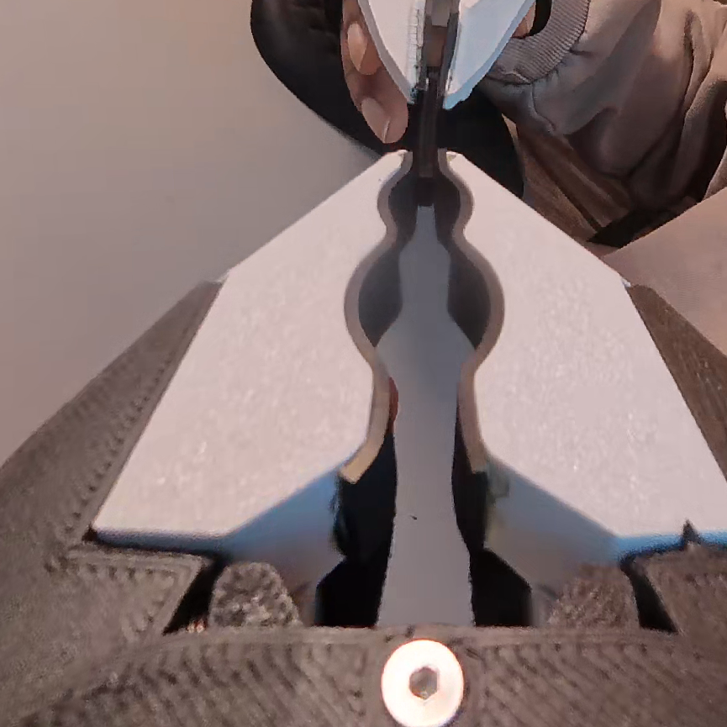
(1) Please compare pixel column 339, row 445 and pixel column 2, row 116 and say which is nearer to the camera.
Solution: Pixel column 339, row 445
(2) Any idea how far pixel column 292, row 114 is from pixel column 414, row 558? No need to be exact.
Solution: ~190mm
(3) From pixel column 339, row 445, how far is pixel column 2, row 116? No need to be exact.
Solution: ~176mm
